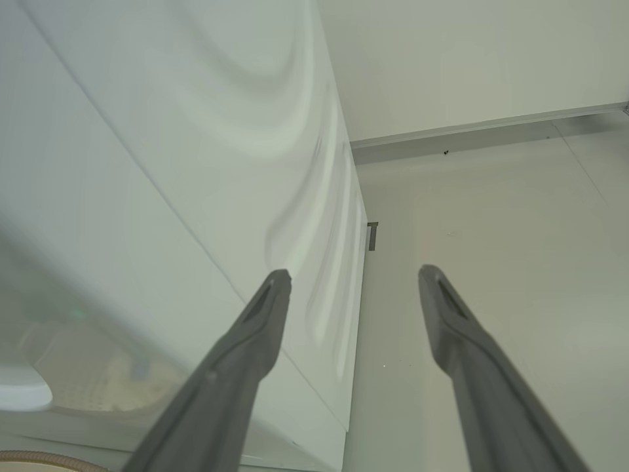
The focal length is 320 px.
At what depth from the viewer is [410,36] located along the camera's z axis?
22.31 inches

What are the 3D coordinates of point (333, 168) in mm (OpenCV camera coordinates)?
(24, -86, 410)

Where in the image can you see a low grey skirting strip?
[487, 128]

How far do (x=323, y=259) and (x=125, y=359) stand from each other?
0.730 feet

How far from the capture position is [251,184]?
21.7 cm

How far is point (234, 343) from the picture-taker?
81mm

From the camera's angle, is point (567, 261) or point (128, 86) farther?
point (567, 261)

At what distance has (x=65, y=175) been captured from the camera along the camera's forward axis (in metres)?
0.11

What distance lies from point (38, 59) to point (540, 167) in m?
0.77

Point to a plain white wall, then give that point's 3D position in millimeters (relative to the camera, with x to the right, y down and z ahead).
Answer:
(494,59), at (340, -337, 571)

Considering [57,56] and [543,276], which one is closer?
[57,56]

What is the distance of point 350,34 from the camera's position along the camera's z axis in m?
0.58

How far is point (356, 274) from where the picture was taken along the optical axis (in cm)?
51.0

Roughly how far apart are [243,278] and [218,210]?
0.04 metres

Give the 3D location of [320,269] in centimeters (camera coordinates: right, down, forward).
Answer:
(0.6, 3.4, 34.2)

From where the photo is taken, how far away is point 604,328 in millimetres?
384

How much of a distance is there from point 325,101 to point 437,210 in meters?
0.34

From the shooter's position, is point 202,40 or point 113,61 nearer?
point 113,61

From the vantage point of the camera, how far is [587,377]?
35.4 centimetres
